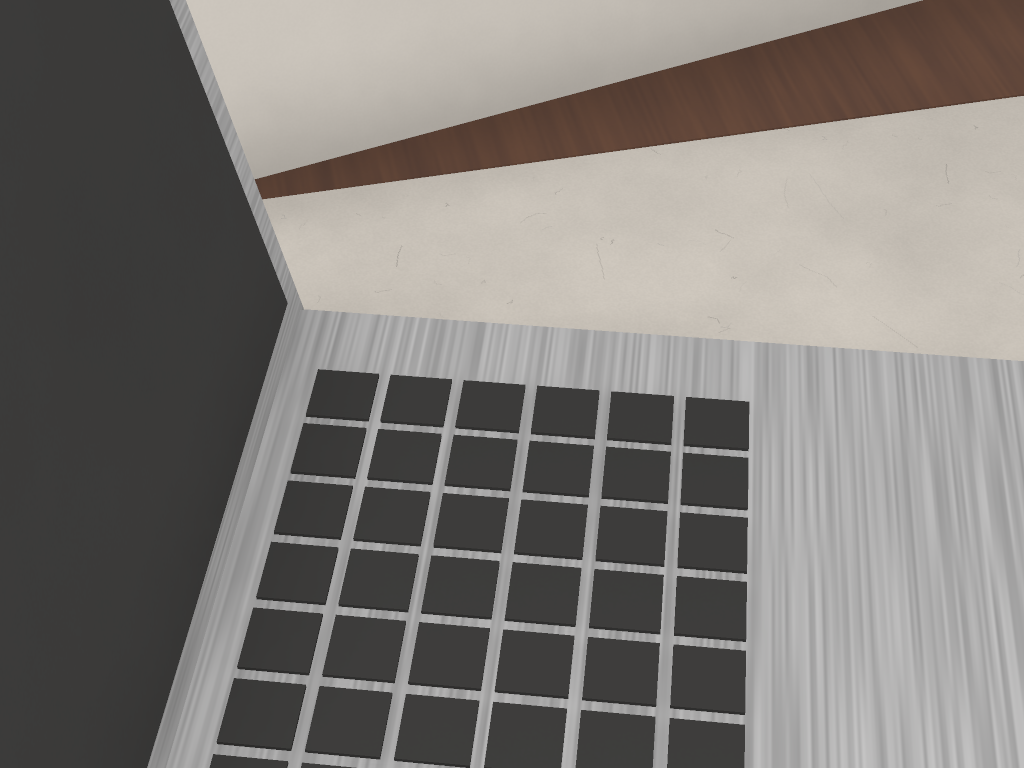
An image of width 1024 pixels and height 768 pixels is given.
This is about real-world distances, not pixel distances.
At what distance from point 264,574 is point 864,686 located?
137mm

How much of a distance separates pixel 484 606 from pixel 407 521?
31mm

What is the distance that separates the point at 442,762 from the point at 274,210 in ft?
0.667

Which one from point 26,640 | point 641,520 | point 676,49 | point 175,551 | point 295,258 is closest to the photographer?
point 26,640

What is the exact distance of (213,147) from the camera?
1.250 feet

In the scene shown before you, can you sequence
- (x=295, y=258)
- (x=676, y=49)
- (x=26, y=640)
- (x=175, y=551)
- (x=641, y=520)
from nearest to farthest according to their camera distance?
(x=26, y=640), (x=175, y=551), (x=641, y=520), (x=295, y=258), (x=676, y=49)

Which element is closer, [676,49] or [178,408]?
[178,408]

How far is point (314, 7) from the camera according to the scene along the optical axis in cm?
46.0

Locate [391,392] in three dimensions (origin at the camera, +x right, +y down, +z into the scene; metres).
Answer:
(-0.031, 0.002, 0.413)

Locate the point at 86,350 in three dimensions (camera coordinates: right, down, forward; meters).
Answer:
(-0.082, -0.006, 0.313)

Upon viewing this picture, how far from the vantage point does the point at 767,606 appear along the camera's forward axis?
36.7 centimetres

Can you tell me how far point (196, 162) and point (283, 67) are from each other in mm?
107

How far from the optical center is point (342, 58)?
476 millimetres

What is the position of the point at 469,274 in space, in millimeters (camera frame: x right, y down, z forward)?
(-12, -31, 463)

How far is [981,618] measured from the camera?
0.364 metres

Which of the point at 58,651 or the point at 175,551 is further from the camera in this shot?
the point at 175,551

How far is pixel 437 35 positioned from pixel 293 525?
17.4 centimetres

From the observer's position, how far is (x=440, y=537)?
0.380m

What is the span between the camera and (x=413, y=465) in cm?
39.5

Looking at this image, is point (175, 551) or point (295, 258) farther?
point (295, 258)

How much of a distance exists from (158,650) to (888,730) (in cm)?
15.5

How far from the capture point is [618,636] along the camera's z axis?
1.185 ft

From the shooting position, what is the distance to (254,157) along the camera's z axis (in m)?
0.487
